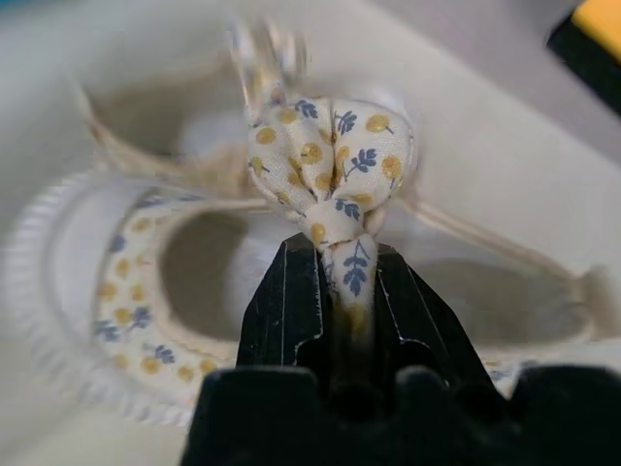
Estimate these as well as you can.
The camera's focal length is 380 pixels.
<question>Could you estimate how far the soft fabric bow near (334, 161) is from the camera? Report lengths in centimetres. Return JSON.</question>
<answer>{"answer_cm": 9.9}</answer>
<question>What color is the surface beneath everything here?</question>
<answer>Mostly white or off-white</answer>
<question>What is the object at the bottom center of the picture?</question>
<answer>A black robotic gripper</answer>
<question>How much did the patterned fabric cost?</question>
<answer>Can't tell from the photo</answer>
